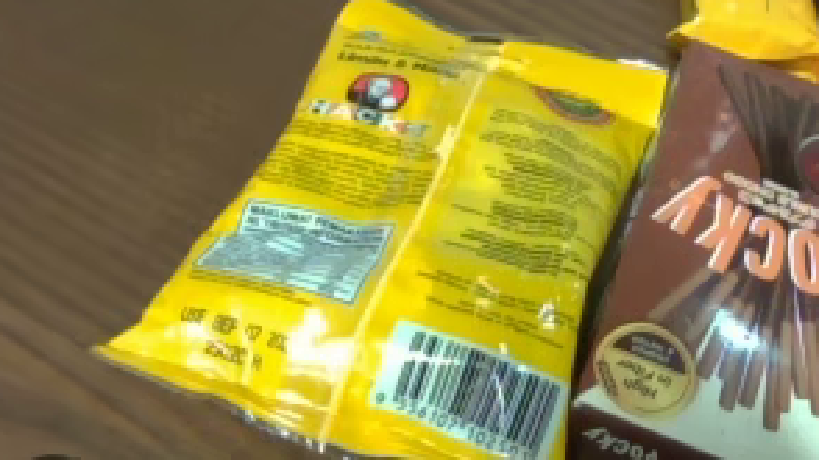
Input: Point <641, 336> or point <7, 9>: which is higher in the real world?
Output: Point <641, 336>
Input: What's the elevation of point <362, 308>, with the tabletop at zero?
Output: 3.0 cm
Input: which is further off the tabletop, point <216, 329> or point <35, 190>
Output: Point <216, 329>
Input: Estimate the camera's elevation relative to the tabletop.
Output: 21.5 cm
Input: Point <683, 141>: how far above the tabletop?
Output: 3.0 cm
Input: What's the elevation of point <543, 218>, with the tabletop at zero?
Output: 2.9 cm
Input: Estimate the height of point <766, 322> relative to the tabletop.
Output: 2.9 cm
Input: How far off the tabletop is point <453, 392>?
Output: 2.8 cm
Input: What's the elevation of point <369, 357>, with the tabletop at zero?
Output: 2.8 cm
